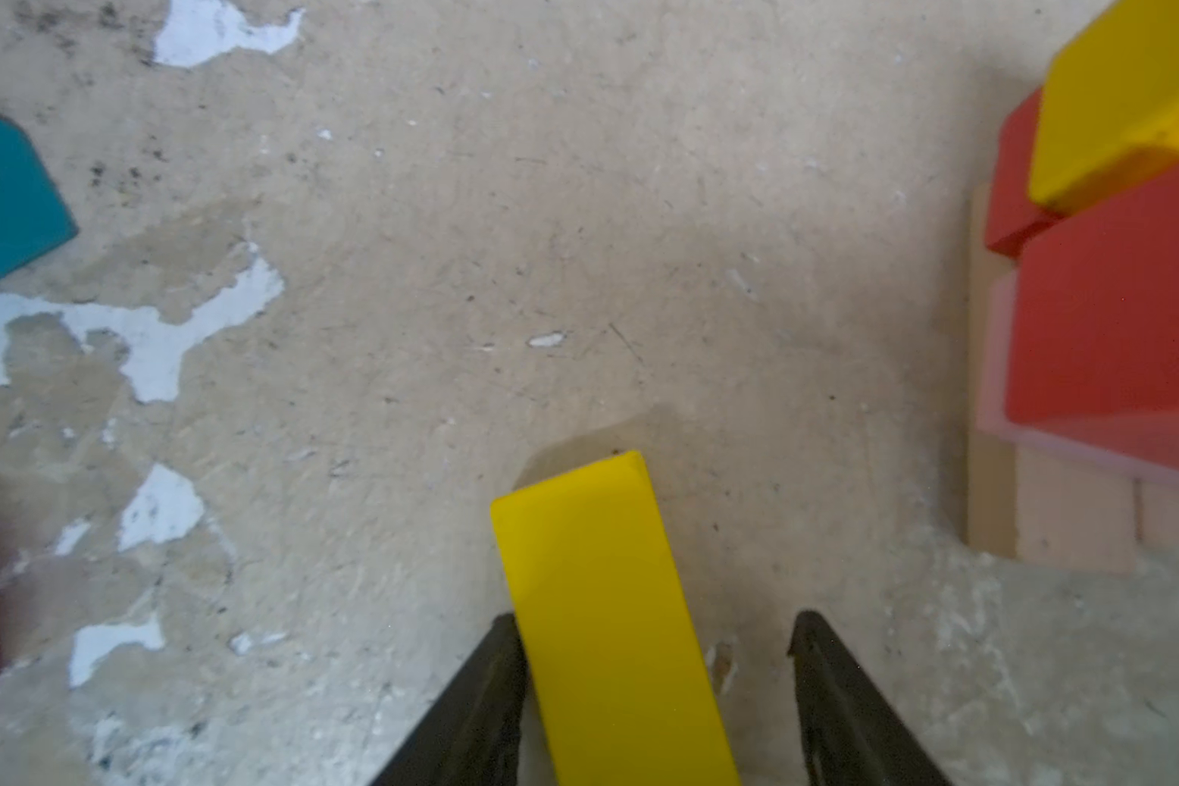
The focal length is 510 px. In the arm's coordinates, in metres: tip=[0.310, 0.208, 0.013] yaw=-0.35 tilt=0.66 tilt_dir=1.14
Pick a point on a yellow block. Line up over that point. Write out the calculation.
Yellow block: at (621, 680)
Where the gripper would land: (651, 646)
Error right in the image ≈ -0.006 m
Error up in the image ≈ -0.002 m
Image right, in the arm's axes = (cos(yaw), sin(yaw)) = (cos(-0.35), sin(-0.35)) = (0.939, -0.343)
Image up, in the arm's axes = (-sin(yaw), cos(yaw)) = (0.343, 0.939)
Move = error right × image right + error up × image up = -0.006 × (0.939, -0.343) + (-0.002) × (0.343, 0.939) = (-0.006, 0.000) m
Target = tip + move = (0.310, 0.208) + (-0.006, 0.000) = (0.304, 0.208) m
Distance to move = √((-0.006)² + 0.000²) = 0.006 m
Lined up to begin with (within 0.02 m)? 0.006 < 0.02, so yes
